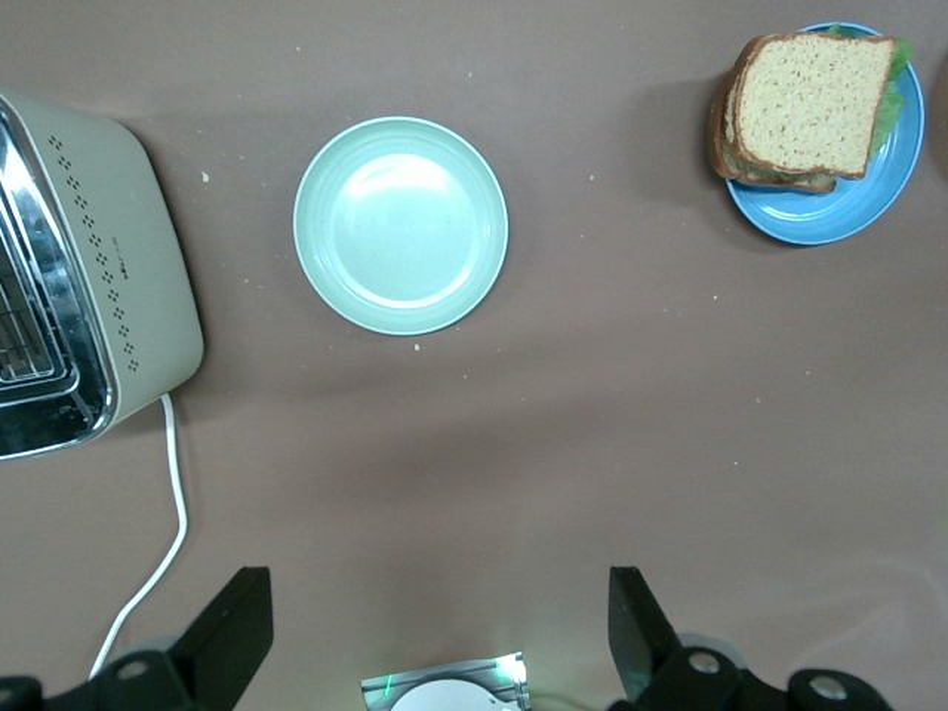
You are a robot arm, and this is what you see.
For the TCP to aim directly at the toaster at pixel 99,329, the required in-plane correction is 250mm to the left and 64mm up.
For the jaws to reach the plate at pixel 400,214, they need to travel 65mm to the left, 169mm up and 398mm forward.
The gripper's remaining advance to be level with the toaster is 232mm.
